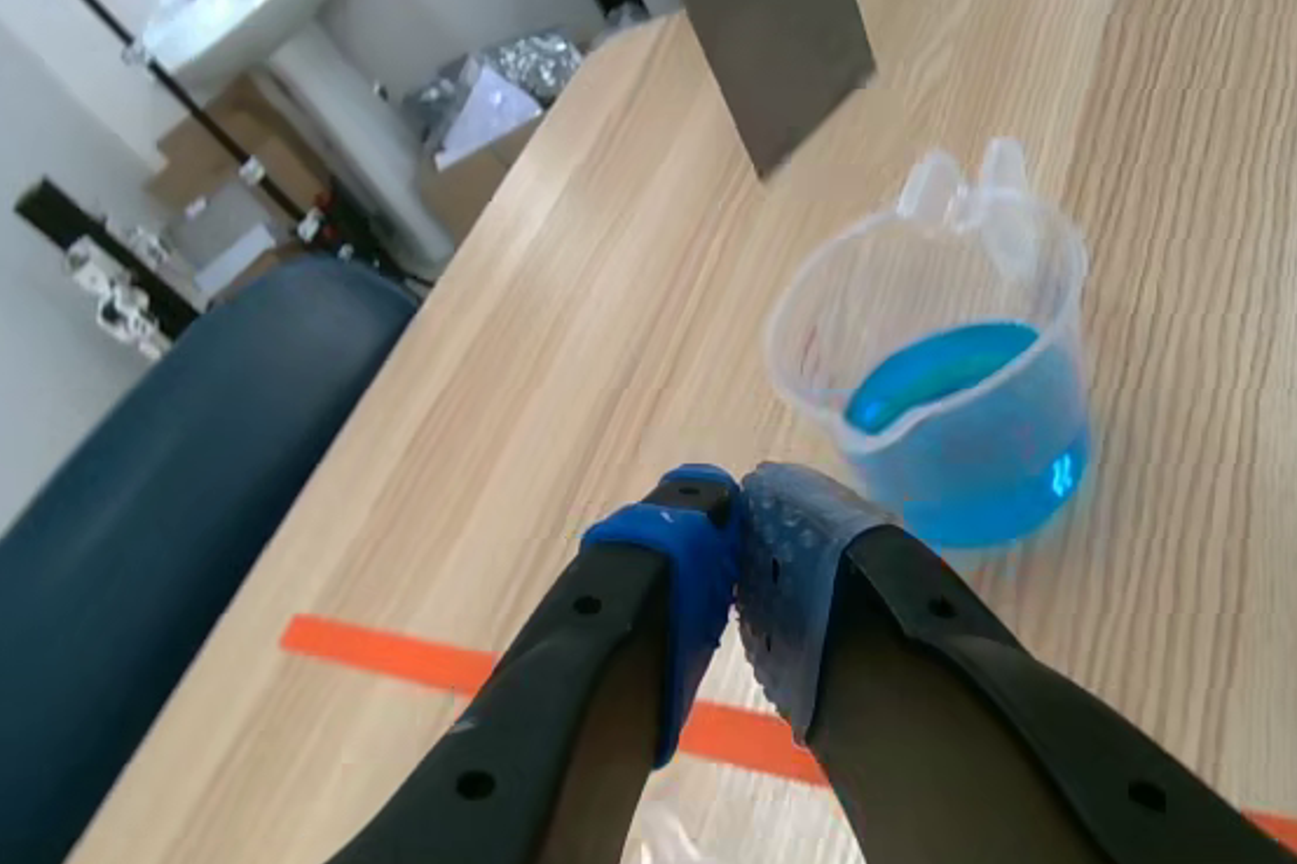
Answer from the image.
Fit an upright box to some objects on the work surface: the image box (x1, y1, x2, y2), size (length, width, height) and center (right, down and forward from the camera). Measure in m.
1. clear plastic measuring cup: [766, 138, 1091, 548]; [0.099, 0.095, 0.088]; [0.101, -0.016, 0.297] m

